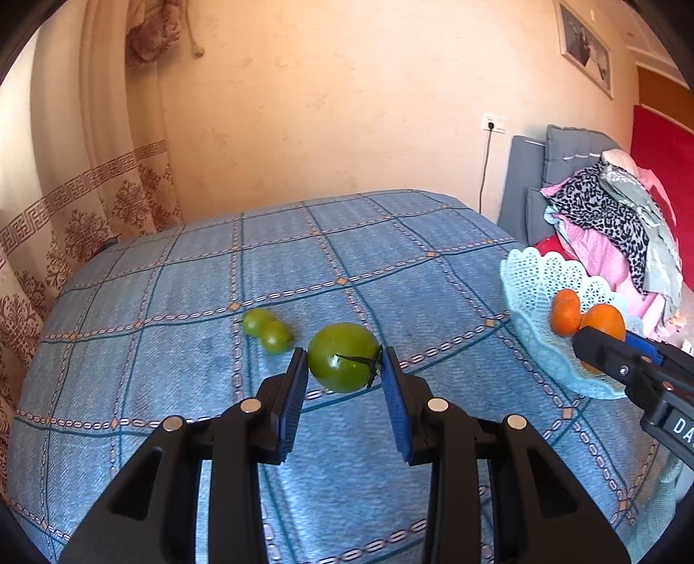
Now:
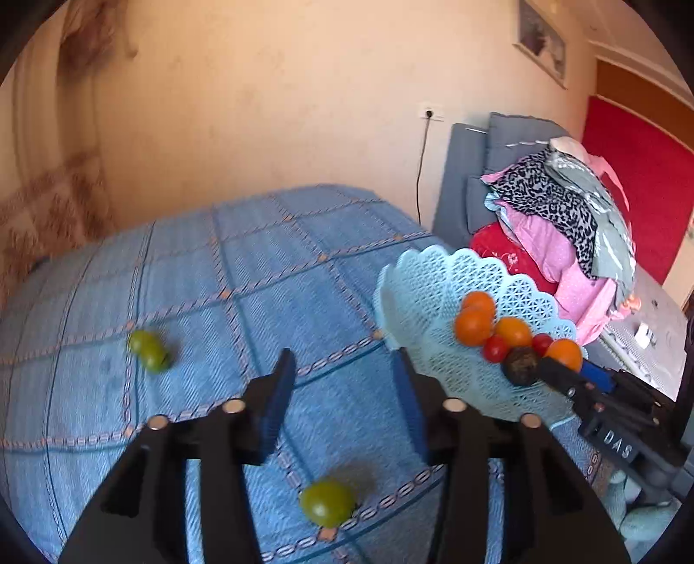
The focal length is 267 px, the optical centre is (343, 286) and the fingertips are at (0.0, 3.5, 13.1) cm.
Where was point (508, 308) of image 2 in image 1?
[587, 306]
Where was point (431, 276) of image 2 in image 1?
[529, 274]
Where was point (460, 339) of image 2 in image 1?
[555, 330]
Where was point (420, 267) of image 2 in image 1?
[521, 266]
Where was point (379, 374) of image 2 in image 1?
[495, 356]
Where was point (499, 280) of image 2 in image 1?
[579, 281]
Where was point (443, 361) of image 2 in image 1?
[545, 347]
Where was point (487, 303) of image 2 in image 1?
[576, 299]
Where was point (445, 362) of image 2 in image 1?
[546, 348]
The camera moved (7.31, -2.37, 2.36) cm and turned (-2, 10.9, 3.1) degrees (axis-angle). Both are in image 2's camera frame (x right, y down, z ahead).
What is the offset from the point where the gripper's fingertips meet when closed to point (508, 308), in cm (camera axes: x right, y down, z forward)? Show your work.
Match in image 1: (587, 306)
Lens distortion: noticeable, but triangulation still works here
With the camera's turn undone = (587, 306) rotated by (2, -10.9, -3.1) degrees = (507, 284)
Parallax in y = 284 - 308 = -24 px
Pixels from centre = 284 - 286 = -2 px
Depth = (focal length · move down - pixels from centre · move ahead) / parallax = (267 · (-2.37) - (-2) · 2.36) / (-24) = (-632.79 - (-4.72)) / (-24) = -628.07 / (-24) = 26.2 cm
Right of the camera ≈ 18.8 cm
Down from the camera ≈ 2.5 cm
Offset = (right, down, depth) - fingertips = (18.8, 2.5, 26.2) - (0.0, 3.5, 13.1) = (18.8, -1.0, 13.1) cm
Between the fingers? no
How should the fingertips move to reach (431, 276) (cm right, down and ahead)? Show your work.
Match in image 1: (529, 274)
Lens distortion: too large to triangulate
Depth ≈ 27.3 cm
Right of the camera ≈ 9.4 cm
Down from the camera ≈ -1.1 cm
Offset = (right, down, depth) - fingertips = (9.4, -1.1, 27.3) - (0.0, 3.5, 13.1) = (9.4, -4.6, 14.2) cm
Between the fingers? no
